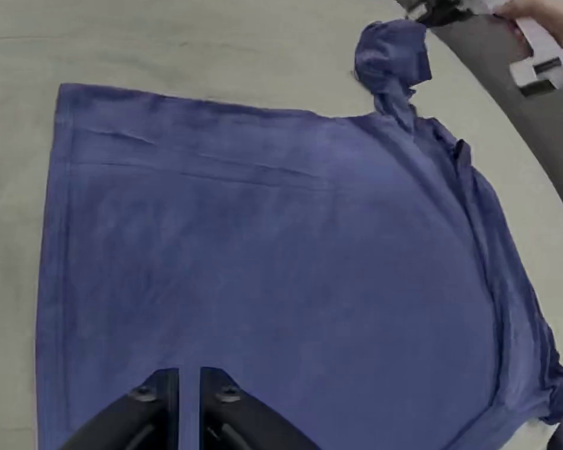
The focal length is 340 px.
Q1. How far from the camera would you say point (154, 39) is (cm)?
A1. 32.1 centimeters.

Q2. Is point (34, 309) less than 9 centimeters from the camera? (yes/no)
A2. No.

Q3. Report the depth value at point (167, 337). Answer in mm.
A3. 176 millimeters.

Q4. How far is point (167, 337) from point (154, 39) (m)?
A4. 0.318 meters.

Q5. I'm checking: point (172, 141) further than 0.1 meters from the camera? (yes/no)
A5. Yes.

